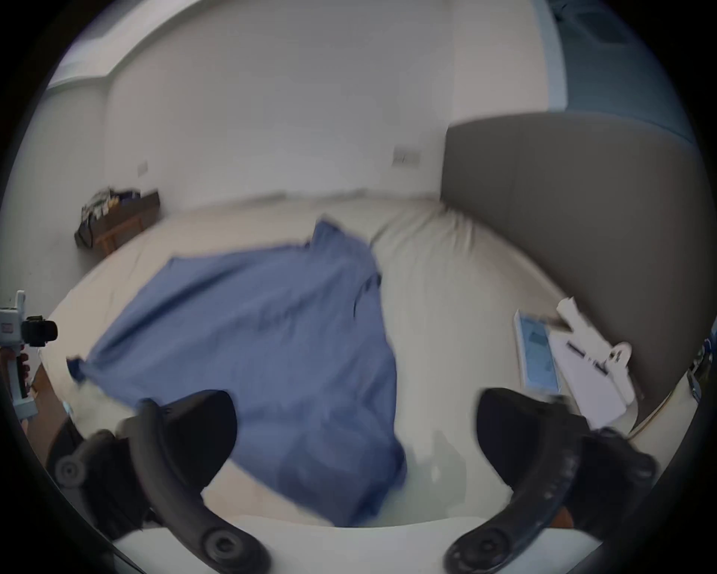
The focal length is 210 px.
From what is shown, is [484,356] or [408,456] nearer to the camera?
[408,456]

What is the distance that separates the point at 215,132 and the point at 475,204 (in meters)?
1.68

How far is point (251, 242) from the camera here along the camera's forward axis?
606 mm

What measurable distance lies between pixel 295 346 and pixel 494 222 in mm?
825

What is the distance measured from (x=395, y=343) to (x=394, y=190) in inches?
48.82

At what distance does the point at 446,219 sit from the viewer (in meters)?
0.86

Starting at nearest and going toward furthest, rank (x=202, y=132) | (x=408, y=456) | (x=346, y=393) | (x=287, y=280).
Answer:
(x=408, y=456) < (x=346, y=393) < (x=287, y=280) < (x=202, y=132)

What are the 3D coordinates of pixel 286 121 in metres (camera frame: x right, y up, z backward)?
(-0.451, 1.038, -1.011)

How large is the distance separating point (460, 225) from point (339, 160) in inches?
33.94

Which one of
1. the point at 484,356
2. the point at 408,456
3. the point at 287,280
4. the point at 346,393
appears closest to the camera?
the point at 408,456

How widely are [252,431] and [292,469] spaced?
0.242ft

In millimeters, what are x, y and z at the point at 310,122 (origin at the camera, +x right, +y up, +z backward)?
(-298, 1017, -1030)

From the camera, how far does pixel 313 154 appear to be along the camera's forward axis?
45.23 inches

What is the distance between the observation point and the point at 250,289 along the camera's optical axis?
39.9cm

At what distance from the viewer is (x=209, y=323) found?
30.9 cm

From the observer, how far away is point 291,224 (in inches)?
29.27

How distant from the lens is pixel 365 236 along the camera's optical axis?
64.4 cm

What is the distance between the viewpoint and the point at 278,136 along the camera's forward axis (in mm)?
1065

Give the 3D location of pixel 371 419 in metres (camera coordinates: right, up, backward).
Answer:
(0.014, -0.147, -0.208)

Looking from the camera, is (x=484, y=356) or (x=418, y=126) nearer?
(x=484, y=356)

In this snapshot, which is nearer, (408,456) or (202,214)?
(408,456)

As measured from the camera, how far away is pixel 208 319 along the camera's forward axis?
31.7 cm

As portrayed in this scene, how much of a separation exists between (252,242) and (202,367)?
0.46 meters
